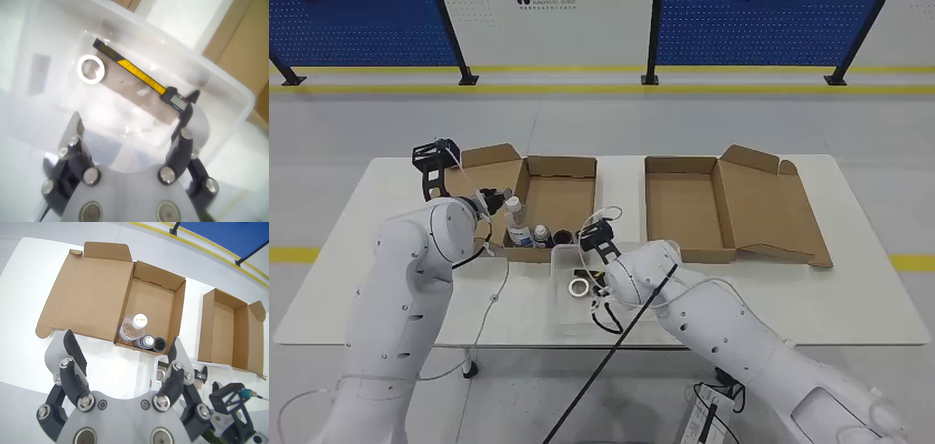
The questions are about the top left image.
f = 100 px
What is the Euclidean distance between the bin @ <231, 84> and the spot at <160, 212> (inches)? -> They're about 6.1 in apart.
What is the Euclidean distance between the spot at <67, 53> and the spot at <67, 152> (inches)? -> They're about 7.5 in apart.
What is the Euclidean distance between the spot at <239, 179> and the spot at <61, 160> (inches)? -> They're about 21.6 in apart.
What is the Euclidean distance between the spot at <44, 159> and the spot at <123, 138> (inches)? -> They're about 8.7 in apart.
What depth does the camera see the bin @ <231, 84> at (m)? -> Depth: 0.119 m.
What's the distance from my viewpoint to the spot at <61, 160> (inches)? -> Around 3.0 in.
